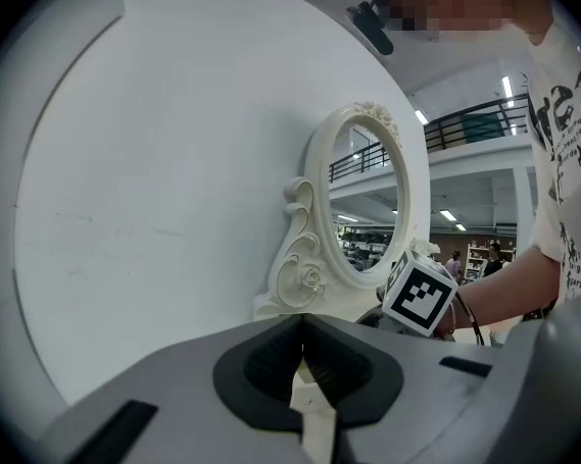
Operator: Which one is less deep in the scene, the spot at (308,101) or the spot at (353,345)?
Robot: The spot at (353,345).
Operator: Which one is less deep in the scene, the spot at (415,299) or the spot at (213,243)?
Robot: The spot at (415,299).
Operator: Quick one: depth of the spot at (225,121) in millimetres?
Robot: 337mm.
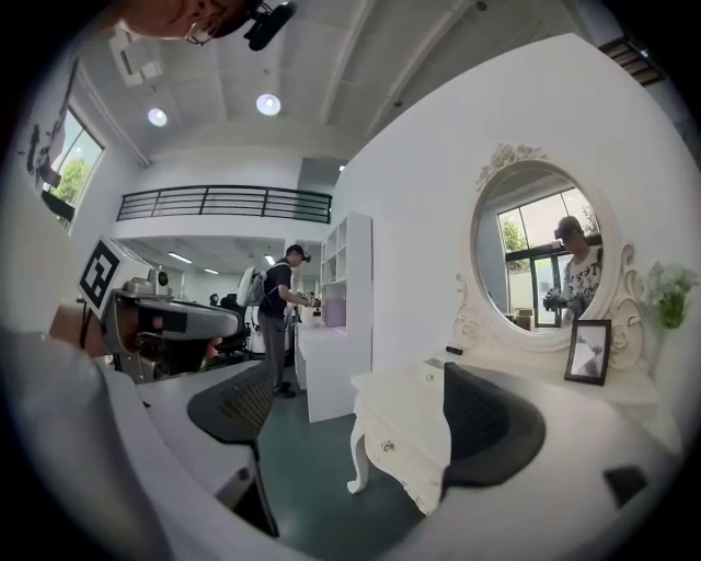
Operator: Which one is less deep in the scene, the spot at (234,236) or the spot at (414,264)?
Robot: The spot at (414,264).
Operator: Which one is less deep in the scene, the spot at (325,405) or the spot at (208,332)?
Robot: The spot at (208,332).
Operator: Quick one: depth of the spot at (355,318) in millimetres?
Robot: 1451mm.
